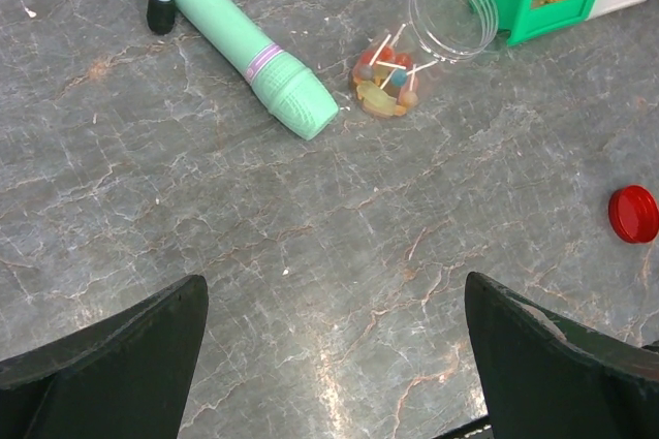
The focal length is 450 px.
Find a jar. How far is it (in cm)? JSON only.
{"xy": [440, 30], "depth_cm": 29.2}
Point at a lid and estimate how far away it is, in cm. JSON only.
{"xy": [634, 216], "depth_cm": 48.5}
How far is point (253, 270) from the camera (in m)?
0.336
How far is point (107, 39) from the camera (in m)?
0.326
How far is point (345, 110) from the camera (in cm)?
38.6
